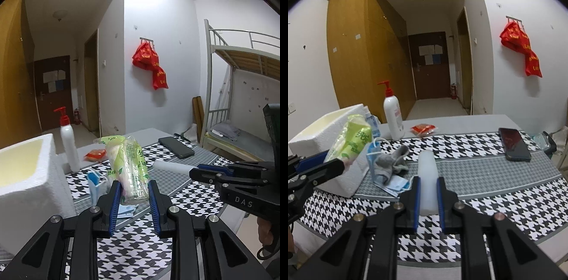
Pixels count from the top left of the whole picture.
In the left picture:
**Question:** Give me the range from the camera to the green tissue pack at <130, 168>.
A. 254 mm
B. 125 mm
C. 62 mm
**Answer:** B

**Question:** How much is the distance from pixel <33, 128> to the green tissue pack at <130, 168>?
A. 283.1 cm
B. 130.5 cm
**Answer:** A

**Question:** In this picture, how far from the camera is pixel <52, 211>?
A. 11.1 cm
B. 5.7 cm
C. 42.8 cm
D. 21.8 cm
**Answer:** A

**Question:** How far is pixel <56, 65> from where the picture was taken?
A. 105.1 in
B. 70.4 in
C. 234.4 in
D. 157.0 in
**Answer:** A

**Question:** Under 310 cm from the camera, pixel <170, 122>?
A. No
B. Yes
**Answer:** B

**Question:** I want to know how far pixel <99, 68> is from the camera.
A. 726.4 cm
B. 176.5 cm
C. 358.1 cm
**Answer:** B

